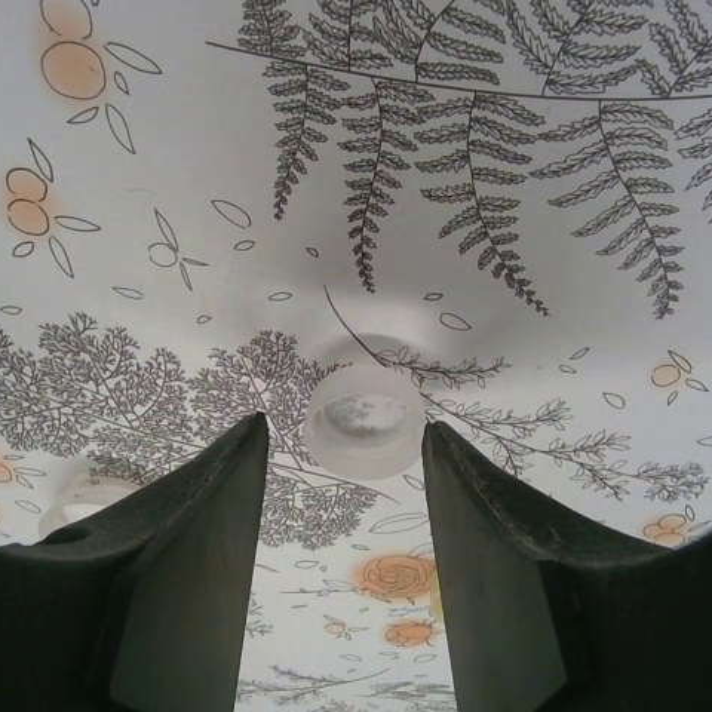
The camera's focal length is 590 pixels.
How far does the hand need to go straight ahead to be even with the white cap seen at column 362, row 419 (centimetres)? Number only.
0.8
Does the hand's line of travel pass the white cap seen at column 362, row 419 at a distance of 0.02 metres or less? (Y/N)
Y
